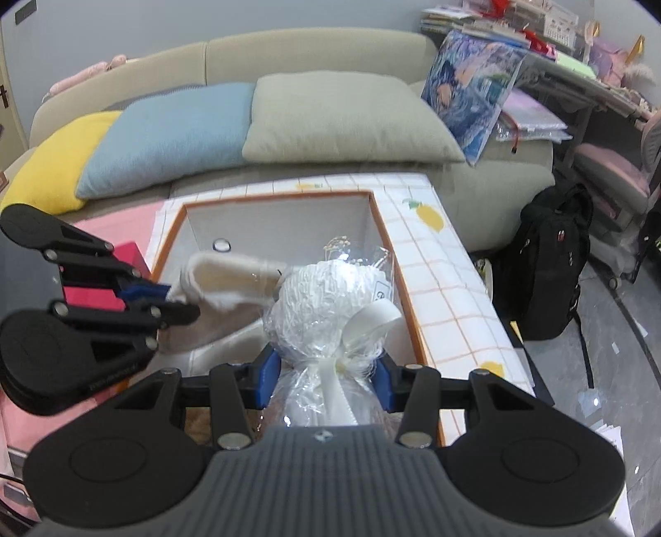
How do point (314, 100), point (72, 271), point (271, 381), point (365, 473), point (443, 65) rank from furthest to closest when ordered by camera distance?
point (443, 65), point (314, 100), point (72, 271), point (271, 381), point (365, 473)

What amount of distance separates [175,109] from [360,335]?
74.0 cm

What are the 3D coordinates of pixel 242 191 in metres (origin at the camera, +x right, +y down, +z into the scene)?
(-0.151, -0.158, 0.535)

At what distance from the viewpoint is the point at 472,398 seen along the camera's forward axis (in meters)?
0.074

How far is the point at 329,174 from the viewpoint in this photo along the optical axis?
2.020ft

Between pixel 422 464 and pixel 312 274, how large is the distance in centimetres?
9.2

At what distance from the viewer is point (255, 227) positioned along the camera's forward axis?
1.137 ft

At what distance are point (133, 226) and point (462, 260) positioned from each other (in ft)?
1.835

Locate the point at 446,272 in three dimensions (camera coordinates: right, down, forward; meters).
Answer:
(0.165, -0.008, 0.402)

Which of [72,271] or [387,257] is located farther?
[387,257]

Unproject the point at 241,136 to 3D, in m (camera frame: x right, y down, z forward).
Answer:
(-0.168, -0.285, 0.558)

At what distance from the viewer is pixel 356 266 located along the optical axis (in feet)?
0.430

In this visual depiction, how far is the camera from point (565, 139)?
625mm

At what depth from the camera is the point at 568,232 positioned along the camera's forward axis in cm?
61.1

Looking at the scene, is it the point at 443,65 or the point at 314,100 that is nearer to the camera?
the point at 314,100

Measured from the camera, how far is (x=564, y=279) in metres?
0.645

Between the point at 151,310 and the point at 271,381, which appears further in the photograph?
the point at 151,310

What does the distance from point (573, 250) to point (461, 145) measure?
1.353 feet

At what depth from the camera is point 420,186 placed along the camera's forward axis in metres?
0.559

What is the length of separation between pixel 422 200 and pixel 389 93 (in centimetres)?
31.5

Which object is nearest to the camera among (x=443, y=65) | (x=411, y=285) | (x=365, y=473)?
(x=365, y=473)

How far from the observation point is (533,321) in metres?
0.703

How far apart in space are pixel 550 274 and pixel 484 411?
2.555 feet
